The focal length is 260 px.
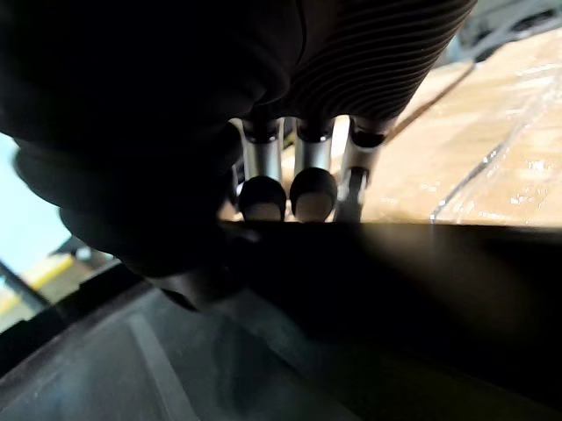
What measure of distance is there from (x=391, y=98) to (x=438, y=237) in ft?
0.155

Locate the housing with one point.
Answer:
(369, 299)

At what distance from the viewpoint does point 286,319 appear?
0.312 feet

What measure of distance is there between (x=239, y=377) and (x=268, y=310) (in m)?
0.027

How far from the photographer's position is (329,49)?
6.2 cm

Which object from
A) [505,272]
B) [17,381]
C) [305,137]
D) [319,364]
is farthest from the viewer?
[17,381]

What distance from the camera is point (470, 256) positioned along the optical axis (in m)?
0.066

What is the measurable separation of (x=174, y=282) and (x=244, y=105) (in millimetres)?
55

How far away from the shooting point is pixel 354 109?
0.304 ft

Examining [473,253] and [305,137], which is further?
[305,137]

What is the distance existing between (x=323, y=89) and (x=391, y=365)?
0.089 metres

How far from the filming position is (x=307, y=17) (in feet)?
0.177

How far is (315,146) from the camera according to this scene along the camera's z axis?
0.401 feet

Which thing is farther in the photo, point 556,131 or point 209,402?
point 556,131

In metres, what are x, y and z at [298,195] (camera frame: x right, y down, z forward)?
(0.011, -0.012, 0.121)

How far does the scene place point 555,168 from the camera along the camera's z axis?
0.116 meters

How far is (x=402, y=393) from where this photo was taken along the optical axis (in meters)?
0.076

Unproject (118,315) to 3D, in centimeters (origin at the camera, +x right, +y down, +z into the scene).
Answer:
(-10.8, 6.6, 18.5)
